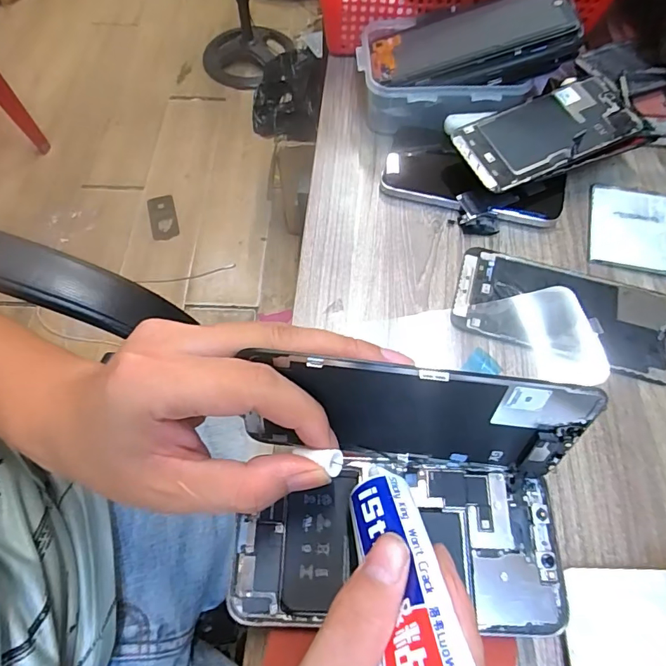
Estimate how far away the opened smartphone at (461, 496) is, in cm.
20.2
